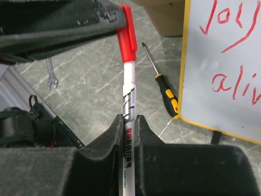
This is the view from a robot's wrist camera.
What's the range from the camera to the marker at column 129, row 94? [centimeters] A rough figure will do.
Around 13 cm.
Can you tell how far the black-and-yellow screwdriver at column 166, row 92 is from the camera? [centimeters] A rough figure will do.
Around 36 cm.
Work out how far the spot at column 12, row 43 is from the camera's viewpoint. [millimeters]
Around 103 mm.
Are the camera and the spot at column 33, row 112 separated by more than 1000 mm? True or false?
False.
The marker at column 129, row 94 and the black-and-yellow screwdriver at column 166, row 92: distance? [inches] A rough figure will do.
Around 10 in.
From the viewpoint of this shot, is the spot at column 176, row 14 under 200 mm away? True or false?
False.
